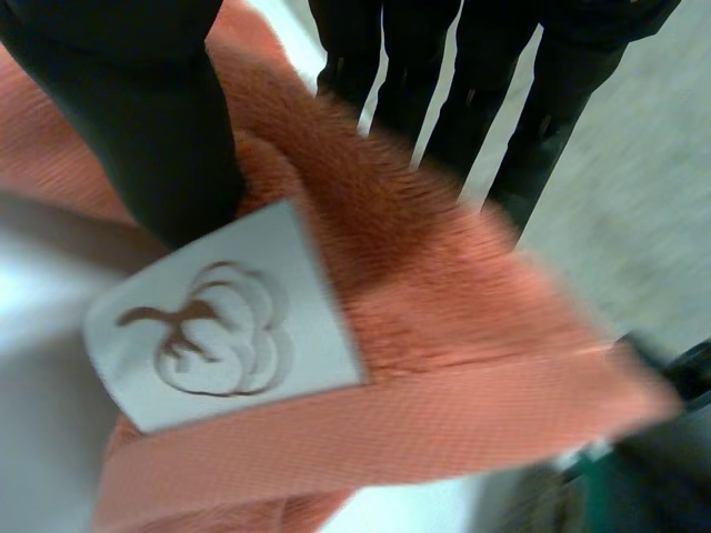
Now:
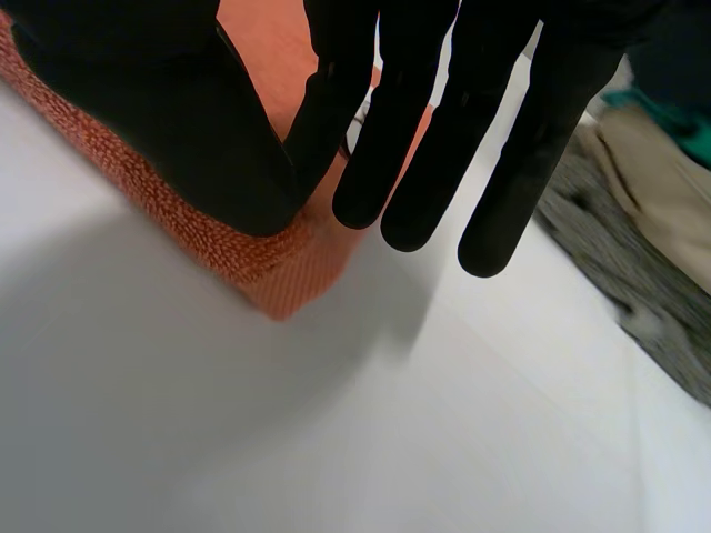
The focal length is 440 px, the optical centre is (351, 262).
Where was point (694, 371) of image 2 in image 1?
out of view
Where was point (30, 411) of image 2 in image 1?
out of view
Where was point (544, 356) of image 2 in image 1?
out of view
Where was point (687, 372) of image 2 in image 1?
out of view
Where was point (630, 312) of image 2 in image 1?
out of view
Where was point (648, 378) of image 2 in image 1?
out of view
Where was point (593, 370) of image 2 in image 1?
out of view
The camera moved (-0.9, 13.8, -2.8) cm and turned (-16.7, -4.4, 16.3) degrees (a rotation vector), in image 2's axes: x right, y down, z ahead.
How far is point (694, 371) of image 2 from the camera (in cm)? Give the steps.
Match in image 1: out of view, so can't triangulate
Estimated depth ≈ 24.8 cm
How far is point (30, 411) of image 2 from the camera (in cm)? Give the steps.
Match in image 1: out of view, so can't triangulate
Estimated depth ≈ 9.4 cm
